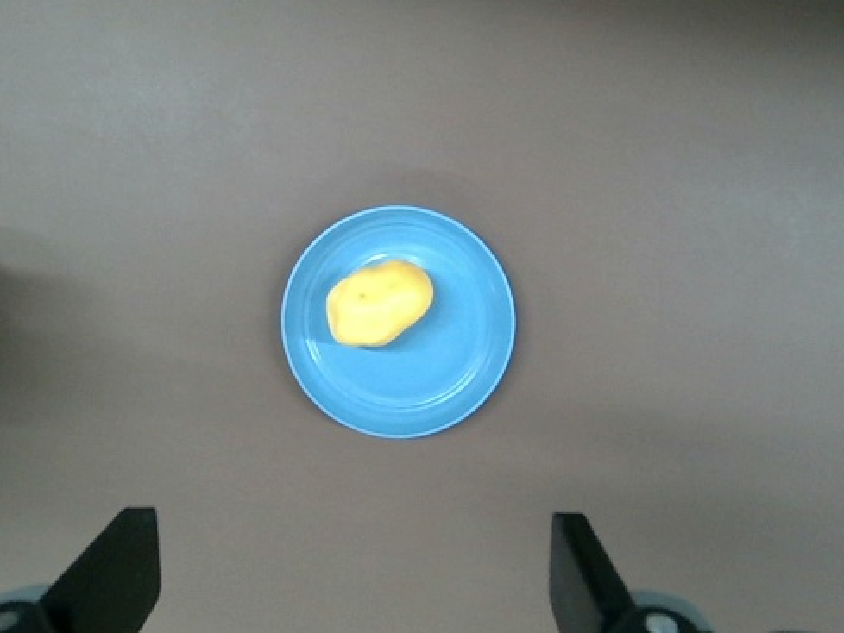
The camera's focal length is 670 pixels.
### Hey, the gripper's getting a bit close to the plate located at (406, 388) — which way should it scoot sideways to back off?
left

### Determine whether a 23 inches forward translation of the gripper moves the fingertips beyond the point level with the plate located at (406, 388). Reply YES or NO.
YES

